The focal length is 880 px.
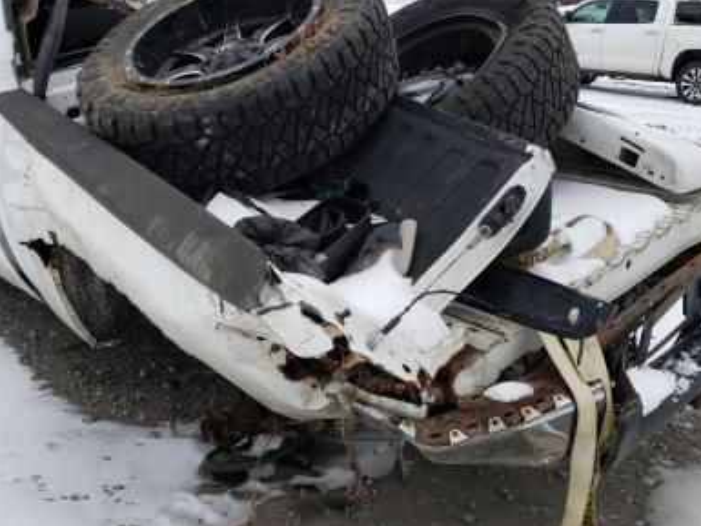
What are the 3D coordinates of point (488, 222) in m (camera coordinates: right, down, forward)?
(0.37, -0.11, 2.41)

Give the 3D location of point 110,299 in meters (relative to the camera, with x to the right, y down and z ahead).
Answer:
(-0.95, 0.14, 3.45)

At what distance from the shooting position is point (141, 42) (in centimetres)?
331

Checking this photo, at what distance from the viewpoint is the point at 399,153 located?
9.32 ft

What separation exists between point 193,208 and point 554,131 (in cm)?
152

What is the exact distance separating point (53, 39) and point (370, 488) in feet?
6.63

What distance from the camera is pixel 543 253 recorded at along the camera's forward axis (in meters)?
2.66

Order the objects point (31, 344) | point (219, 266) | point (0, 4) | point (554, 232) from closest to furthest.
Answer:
point (219, 266) → point (554, 232) → point (0, 4) → point (31, 344)

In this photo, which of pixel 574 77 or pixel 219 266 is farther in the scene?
pixel 574 77

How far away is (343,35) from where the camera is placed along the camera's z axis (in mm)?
2780

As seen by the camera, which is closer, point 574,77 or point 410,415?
point 410,415

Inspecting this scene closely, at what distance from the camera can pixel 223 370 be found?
7.69ft

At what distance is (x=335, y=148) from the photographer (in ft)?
9.30

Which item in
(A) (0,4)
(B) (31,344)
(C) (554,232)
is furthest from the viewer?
(B) (31,344)

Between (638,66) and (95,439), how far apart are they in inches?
473

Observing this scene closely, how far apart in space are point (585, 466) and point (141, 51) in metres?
2.15

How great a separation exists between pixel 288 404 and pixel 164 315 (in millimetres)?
430

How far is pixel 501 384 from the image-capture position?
7.58ft

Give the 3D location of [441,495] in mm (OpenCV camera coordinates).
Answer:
(308, 795, 3056)

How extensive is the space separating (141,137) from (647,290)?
1.74 meters

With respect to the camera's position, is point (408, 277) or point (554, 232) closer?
point (408, 277)

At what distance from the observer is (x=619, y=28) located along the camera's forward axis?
45.0 ft

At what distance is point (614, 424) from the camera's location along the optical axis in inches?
95.1
